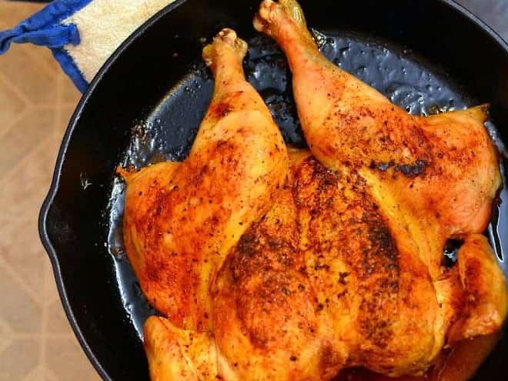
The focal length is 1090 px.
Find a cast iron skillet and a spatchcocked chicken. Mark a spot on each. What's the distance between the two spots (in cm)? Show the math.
Cast iron skillet: pixel (337, 15), depth ≈ 72.2 cm
Spatchcocked chicken: pixel (305, 242), depth ≈ 63.5 cm
Gap across the image ≈ 14.8 cm
Depth gap = 72.2 - 63.5 = 8.7 cm
Straight-line distance = √(gap across the image² + depth gap²) = √(14.8² + 8.7²) = 17.2 cm
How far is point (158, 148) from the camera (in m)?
0.727
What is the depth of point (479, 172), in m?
0.657
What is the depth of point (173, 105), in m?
0.729
